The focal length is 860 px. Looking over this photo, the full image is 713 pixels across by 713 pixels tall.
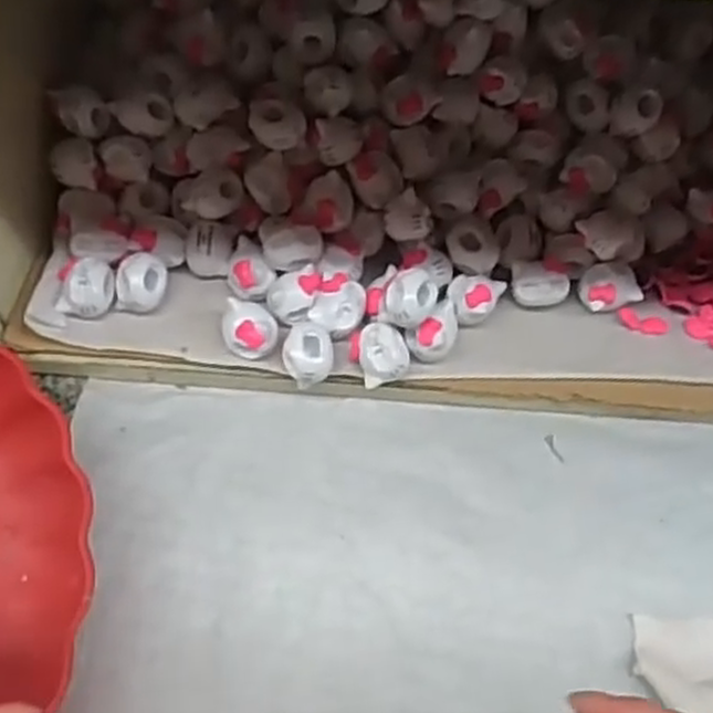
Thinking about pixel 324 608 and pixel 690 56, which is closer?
pixel 324 608

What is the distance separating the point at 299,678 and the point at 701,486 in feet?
0.610

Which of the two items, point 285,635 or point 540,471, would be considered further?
point 540,471

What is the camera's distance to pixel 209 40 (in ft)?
1.250

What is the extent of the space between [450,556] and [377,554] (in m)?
0.029

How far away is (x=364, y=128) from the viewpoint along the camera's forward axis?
0.390 meters

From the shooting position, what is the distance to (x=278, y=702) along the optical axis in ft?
1.019

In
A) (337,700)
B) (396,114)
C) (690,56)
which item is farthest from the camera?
(690,56)

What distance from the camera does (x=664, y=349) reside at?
0.386 m

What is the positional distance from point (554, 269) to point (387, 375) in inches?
3.77

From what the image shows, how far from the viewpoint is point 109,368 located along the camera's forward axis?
37.3 cm

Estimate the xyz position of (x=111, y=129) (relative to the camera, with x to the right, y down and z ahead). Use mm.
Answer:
(-110, -102, 388)

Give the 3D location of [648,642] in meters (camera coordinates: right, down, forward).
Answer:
(0.112, 0.110, 0.325)

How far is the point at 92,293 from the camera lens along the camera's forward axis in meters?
0.364

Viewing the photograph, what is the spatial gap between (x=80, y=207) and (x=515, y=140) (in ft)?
0.666

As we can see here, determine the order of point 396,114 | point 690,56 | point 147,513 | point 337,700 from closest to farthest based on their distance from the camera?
point 337,700 < point 147,513 < point 396,114 < point 690,56

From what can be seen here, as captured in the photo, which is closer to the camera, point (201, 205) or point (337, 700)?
point (337, 700)

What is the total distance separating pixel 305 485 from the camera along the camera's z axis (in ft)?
1.159

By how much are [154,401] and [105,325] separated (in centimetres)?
3.9

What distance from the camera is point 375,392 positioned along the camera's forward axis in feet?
1.196

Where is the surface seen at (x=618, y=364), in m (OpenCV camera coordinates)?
(0.117, 0.003, 0.380)

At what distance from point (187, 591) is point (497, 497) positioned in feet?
0.425

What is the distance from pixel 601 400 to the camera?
36.8 centimetres
